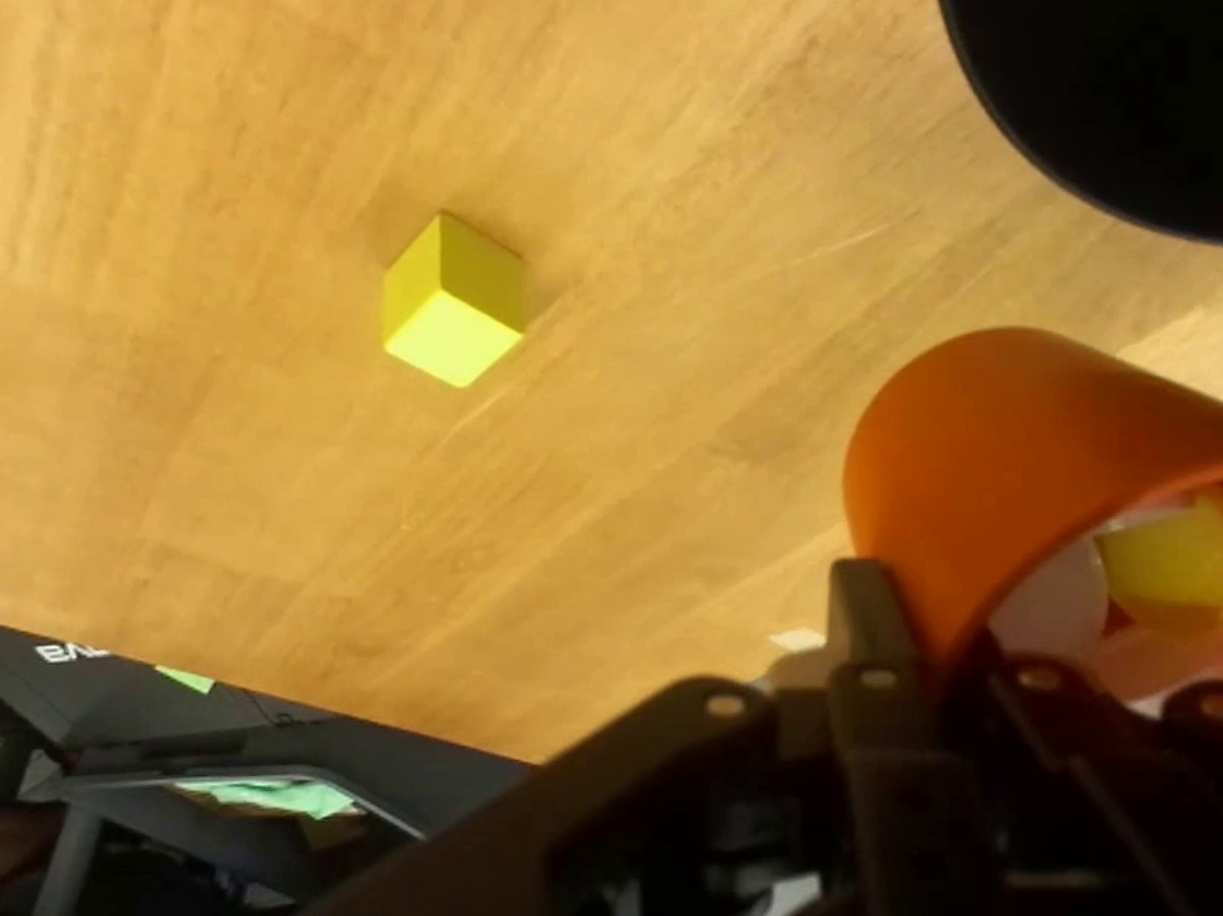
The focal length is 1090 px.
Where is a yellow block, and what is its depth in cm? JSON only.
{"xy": [453, 281], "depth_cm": 30.6}
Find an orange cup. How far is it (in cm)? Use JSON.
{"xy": [1021, 437], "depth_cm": 15.5}
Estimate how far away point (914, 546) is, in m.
0.16
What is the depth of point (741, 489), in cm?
43.1
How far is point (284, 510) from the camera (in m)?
0.46
